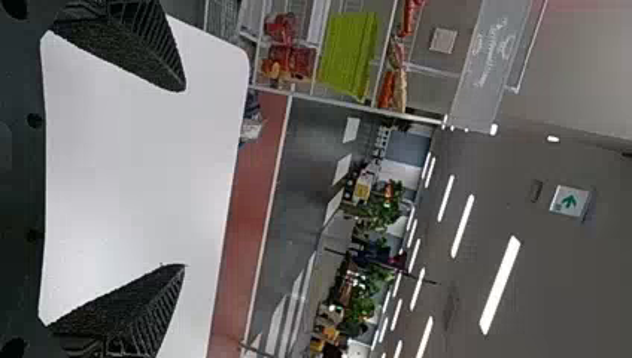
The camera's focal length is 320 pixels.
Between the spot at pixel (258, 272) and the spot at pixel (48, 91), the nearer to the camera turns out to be the spot at pixel (48, 91).
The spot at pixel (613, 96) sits 6ft from the camera.
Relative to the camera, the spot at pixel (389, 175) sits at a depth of 41ft.
